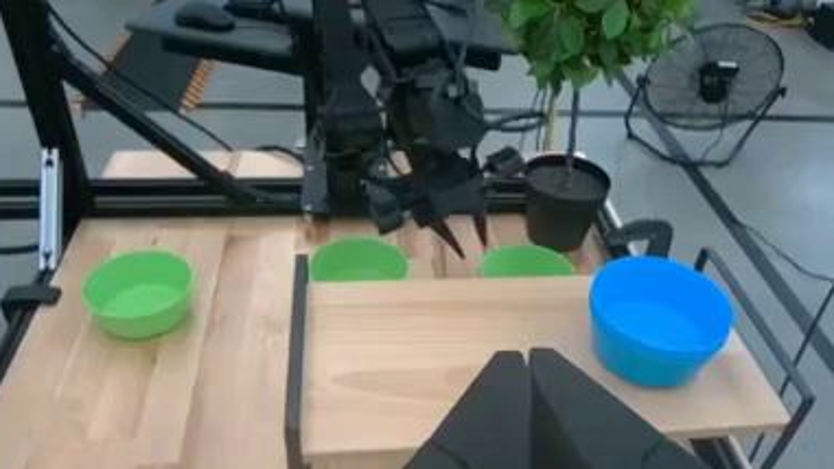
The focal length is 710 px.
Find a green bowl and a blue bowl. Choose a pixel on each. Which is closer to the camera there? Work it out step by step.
Green bowl: at (139, 288), depth ≈ 82.9 cm
Blue bowl: at (664, 310), depth ≈ 62.9 cm
Depths: 62.9 < 82.9
Answer: blue bowl
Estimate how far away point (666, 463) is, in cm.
7.0
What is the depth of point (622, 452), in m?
0.072
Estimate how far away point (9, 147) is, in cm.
256.6
